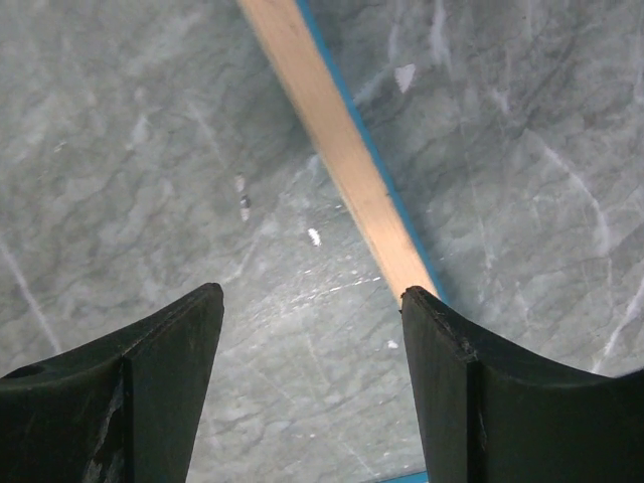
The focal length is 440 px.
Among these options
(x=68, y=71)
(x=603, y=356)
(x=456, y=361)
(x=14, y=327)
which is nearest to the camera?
(x=456, y=361)

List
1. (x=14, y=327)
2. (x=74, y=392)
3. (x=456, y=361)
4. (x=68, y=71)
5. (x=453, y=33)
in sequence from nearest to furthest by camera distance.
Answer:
(x=74, y=392) → (x=456, y=361) → (x=453, y=33) → (x=68, y=71) → (x=14, y=327)

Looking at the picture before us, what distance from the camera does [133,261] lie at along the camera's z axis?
20.9 centimetres

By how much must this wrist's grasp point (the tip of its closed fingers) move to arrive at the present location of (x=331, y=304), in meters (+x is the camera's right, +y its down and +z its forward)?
(0.008, 0.012, 0.057)

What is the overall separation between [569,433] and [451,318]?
0.06 meters

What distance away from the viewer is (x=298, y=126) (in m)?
0.17

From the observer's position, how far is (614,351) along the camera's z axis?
19.9 centimetres

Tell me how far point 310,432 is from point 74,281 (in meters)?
0.15

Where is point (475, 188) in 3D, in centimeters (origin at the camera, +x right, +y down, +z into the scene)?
(6.2, -2.1, 17.4)

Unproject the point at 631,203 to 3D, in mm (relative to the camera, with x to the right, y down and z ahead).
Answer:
(122, -15, 169)

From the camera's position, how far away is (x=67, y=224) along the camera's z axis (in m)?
0.20

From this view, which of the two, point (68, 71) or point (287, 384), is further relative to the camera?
point (287, 384)

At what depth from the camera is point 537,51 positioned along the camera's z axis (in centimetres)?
15.0

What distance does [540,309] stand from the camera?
0.19 m

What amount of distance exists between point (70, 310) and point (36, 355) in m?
0.04

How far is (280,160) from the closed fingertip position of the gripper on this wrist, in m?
0.06

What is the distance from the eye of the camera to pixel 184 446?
0.11 metres

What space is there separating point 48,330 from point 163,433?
0.18 meters

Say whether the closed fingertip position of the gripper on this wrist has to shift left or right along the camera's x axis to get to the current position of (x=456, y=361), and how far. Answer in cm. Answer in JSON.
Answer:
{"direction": "right", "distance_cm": 3.0}

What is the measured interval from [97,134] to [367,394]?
178 mm

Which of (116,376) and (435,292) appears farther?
(435,292)

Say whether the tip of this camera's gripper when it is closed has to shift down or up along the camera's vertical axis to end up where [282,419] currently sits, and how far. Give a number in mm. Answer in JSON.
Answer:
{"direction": "down", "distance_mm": 81}

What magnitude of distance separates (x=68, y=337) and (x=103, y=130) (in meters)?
0.12

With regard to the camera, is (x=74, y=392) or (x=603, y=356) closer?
(x=74, y=392)

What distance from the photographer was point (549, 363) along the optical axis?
80mm

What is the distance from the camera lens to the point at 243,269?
20.4 centimetres

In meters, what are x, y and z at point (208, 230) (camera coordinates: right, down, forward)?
(-0.051, -0.005, 0.197)
